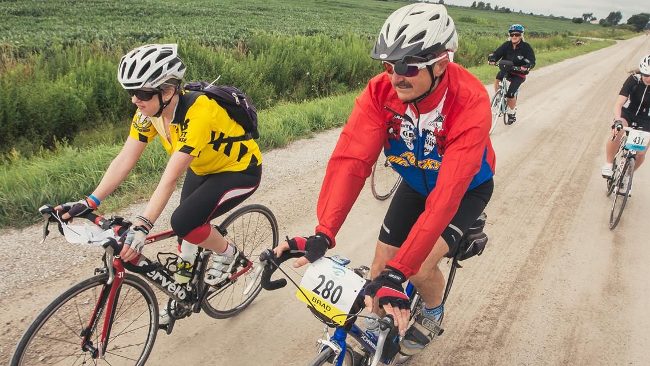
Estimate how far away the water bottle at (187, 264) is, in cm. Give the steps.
Endpoints: (189, 242), (179, 282)
Physical size ≈ 26.0 cm
Apparent size = √((189 - 179)² + (282 - 242)²) = 41 px
Focal length ≈ 470 px
Distance from the camera = focal length · physical size / apparent size = 470 · 26.0 / 41 = 298.0 cm
